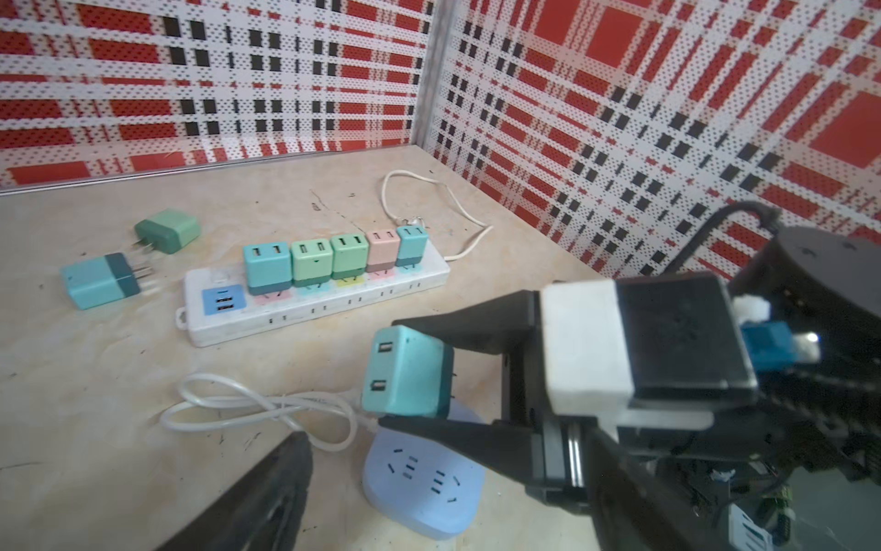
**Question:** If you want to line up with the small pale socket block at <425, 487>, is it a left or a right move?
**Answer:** left

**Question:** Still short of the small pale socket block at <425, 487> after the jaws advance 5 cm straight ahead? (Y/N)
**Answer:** Y

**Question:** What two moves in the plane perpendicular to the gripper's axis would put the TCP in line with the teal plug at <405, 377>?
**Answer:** 0.019 m left, then 0.024 m down

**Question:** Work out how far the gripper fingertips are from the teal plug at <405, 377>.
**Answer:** roughly 0.063 m

